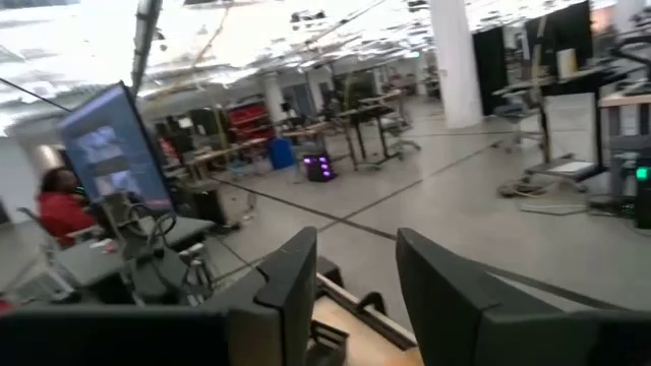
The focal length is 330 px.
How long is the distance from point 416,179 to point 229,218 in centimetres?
246.7

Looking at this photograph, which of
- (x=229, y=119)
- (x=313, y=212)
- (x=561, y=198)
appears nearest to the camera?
(x=561, y=198)

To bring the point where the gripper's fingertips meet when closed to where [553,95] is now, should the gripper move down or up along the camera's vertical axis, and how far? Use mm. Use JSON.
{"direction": "up", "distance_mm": 805}

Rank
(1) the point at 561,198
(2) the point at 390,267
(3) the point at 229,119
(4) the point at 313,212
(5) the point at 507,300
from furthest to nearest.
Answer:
1. (3) the point at 229,119
2. (4) the point at 313,212
3. (1) the point at 561,198
4. (2) the point at 390,267
5. (5) the point at 507,300

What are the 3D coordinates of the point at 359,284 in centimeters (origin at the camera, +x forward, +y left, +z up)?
(241.6, -25.1, -73.6)

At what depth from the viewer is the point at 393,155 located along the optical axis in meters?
5.368

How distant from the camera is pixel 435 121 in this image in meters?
6.184

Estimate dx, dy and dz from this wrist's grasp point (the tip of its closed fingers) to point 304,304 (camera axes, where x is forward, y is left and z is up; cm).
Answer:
(-2.6, 1.6, -1.2)

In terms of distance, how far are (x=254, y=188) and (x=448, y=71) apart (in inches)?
143.53

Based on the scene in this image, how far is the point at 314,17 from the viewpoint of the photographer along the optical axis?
5.164m

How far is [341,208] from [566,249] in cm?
224.1

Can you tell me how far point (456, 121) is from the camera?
5.481 metres

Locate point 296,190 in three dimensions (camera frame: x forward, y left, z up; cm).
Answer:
(507.2, 44.3, -10.4)

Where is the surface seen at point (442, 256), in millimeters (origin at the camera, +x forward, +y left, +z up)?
(81, -29, -18)

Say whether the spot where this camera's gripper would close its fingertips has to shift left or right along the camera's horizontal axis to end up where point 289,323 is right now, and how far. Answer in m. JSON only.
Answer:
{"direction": "left", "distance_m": 0.018}

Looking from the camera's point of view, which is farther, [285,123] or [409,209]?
[285,123]

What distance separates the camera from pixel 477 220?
9.380ft

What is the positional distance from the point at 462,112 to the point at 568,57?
269.6 cm

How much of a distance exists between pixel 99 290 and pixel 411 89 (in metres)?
5.653

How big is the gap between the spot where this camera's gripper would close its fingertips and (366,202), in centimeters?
381.6

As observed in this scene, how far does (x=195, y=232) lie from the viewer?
4.121 feet

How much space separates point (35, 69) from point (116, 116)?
14.101ft

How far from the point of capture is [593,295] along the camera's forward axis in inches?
69.76

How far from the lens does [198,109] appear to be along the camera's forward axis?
5.034 m

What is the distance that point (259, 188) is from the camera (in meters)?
5.468

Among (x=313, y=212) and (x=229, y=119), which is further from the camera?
(x=229, y=119)

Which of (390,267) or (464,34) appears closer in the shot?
(390,267)
